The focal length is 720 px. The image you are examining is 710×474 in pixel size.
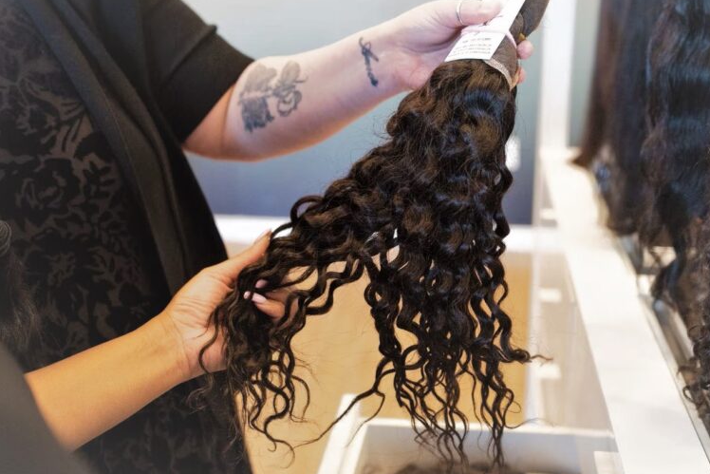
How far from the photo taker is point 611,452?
69 centimetres

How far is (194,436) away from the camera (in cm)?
65

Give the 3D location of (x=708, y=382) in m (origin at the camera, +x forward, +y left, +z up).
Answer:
(0.67, -0.33, -0.14)

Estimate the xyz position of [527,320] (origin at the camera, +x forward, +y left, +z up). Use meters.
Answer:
(0.62, -0.15, -0.07)

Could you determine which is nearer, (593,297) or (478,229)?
(478,229)

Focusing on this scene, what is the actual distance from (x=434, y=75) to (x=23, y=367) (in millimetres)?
354

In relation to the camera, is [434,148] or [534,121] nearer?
[434,148]

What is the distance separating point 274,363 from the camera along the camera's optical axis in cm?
59

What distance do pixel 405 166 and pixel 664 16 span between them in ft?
1.41

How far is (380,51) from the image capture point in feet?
2.00

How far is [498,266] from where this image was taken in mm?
547

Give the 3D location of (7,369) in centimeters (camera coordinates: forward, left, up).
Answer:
(49, 23, -9)

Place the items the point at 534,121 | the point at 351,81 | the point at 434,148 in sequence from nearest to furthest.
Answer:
1. the point at 434,148
2. the point at 351,81
3. the point at 534,121

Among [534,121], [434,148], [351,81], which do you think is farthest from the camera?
[534,121]

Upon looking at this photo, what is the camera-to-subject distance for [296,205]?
58cm

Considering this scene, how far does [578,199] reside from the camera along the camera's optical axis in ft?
3.70

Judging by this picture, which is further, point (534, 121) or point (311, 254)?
point (534, 121)

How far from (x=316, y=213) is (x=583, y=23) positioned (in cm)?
67

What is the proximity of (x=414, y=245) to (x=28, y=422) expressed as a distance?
278 mm

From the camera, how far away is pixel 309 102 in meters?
0.65

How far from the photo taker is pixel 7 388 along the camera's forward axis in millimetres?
472

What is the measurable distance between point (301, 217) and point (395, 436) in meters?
0.29

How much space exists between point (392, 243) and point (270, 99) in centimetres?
21
